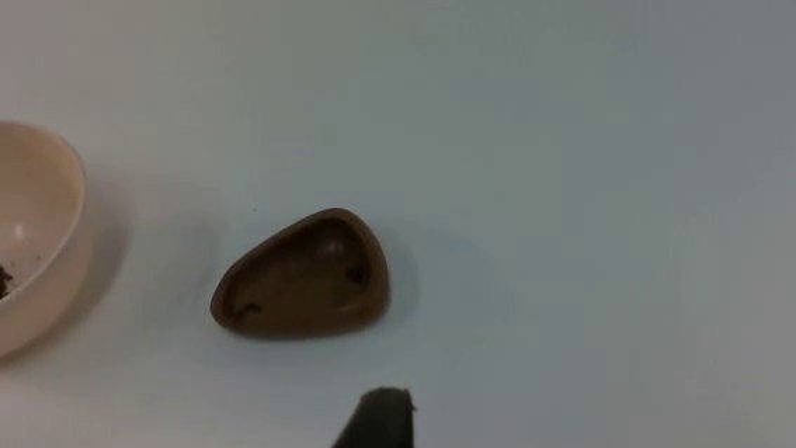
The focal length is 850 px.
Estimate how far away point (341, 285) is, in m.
0.475
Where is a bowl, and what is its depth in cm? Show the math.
Position in the image: (45, 236)
Opposite edges: (45, 129), (45, 330)
Apparent size = 330 - 129 = 201 px
Physical size: about 11.2 cm
Depth = focal length * physical size / apparent size = 850 * 11.2 / 201 = 47.4 cm
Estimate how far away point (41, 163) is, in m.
0.486
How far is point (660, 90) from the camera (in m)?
0.567
